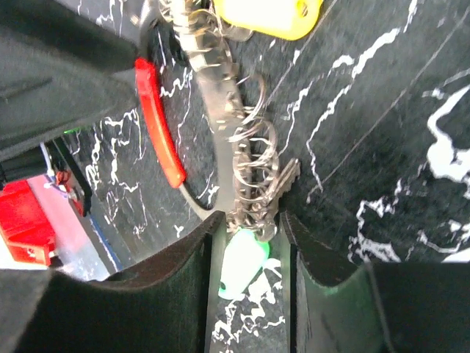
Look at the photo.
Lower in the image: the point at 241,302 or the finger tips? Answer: the point at 241,302
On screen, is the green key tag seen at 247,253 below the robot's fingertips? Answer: yes
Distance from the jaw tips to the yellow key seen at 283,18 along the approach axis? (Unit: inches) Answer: 1.3 in
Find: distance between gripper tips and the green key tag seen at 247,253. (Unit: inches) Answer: 1.6 in
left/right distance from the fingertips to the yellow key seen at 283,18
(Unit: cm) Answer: 1.4 cm to the right
